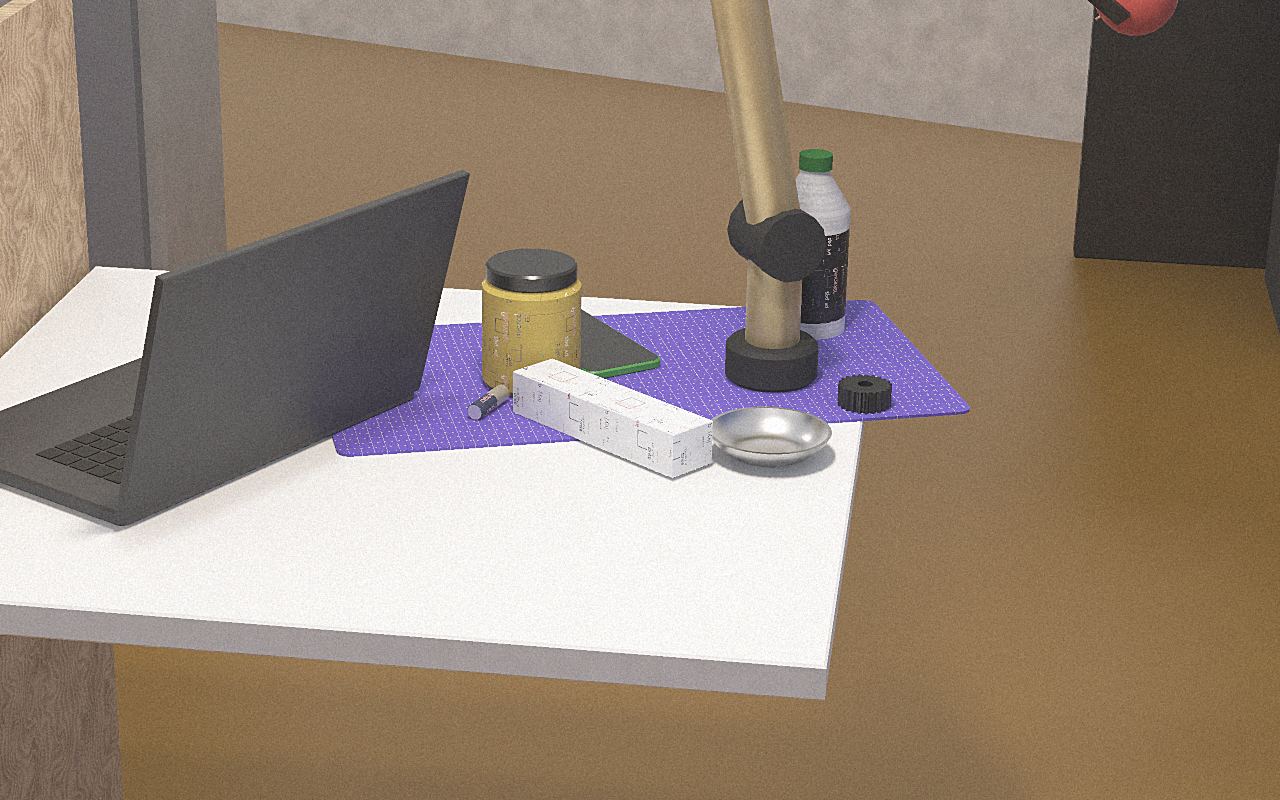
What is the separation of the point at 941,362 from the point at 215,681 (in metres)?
1.522

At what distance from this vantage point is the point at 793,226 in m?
2.153

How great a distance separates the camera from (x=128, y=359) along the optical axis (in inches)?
88.78

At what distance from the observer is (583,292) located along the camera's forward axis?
14.752 ft

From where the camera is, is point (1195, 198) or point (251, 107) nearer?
point (1195, 198)

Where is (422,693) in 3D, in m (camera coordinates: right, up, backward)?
(-0.263, -0.355, -3.125)

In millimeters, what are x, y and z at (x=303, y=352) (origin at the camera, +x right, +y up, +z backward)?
(-261, 37, -2001)

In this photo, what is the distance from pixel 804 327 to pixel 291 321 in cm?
54.5

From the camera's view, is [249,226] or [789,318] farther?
[249,226]

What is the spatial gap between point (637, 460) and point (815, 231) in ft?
0.872

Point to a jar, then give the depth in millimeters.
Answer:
(529, 312), 2145 millimeters

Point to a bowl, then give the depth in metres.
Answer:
[770,435], 2.106 metres

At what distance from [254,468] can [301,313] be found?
13.8 centimetres

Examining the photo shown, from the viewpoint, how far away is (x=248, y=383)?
196.1cm

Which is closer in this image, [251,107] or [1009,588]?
[1009,588]

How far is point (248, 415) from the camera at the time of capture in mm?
1983

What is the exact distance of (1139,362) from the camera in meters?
4.225

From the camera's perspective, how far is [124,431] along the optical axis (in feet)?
6.774

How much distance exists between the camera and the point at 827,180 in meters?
2.292
